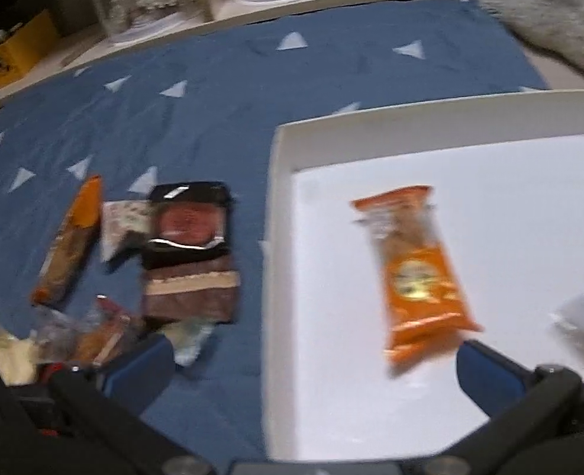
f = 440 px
is the surface at (499, 0) closer than 12 in to the camera
(yes/no) -> No
is the surface at (0, 43) closer than 39 in to the camera
(yes/no) -> Yes
is the surface at (163, 48) closer than 11 in to the camera
(yes/no) -> No
is the surface at (248, 292) closer than 6 in to the camera
(yes/no) -> No
